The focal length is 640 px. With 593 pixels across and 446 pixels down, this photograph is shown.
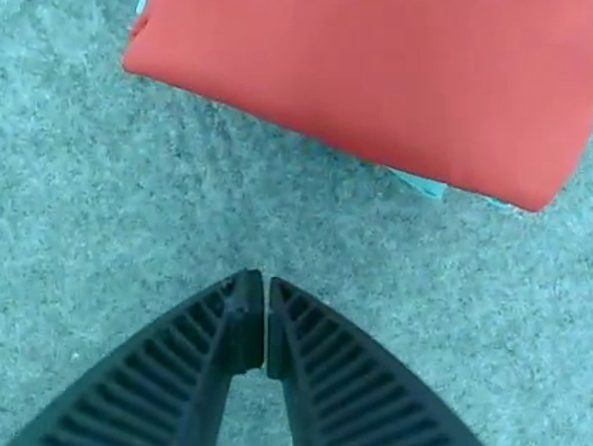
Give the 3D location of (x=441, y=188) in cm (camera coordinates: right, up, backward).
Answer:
(5.2, 1.2, -22.5)

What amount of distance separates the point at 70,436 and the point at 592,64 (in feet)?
0.577

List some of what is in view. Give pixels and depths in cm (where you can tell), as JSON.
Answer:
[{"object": "red shirt", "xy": [407, 2], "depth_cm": 19.0}, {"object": "teal shirt", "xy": [422, 183]}]

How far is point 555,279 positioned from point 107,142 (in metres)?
0.198

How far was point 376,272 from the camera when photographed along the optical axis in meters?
0.268

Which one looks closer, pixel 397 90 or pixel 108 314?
pixel 397 90

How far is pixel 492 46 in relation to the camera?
0.622 ft

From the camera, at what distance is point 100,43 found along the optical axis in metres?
0.251

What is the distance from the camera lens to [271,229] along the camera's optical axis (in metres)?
0.262

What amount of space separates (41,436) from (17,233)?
0.180m

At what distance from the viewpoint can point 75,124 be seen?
25.1cm

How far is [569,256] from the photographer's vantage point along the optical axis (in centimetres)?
28.0

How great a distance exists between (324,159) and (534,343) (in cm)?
12.1

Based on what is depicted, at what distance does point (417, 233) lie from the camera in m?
0.270

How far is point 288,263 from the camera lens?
10.36 inches

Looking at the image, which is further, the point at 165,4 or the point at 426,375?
the point at 426,375

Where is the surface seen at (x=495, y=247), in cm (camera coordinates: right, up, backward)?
(8.6, -1.1, -27.5)

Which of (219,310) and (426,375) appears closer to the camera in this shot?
(219,310)
